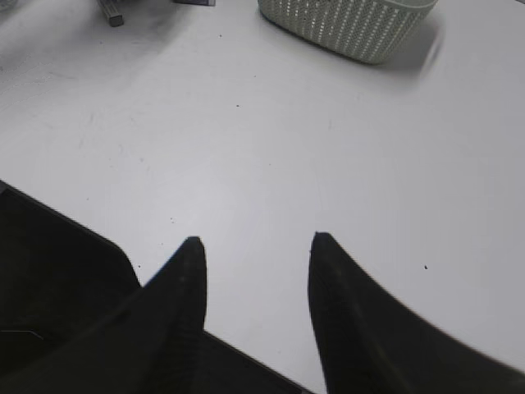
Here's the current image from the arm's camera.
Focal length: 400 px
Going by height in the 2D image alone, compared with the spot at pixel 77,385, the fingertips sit higher.
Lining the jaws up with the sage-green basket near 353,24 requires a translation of 4.1 inches to the right and 1.9 inches up.
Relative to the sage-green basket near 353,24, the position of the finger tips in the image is lower.
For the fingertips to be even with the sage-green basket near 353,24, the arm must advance 13.8 inches.
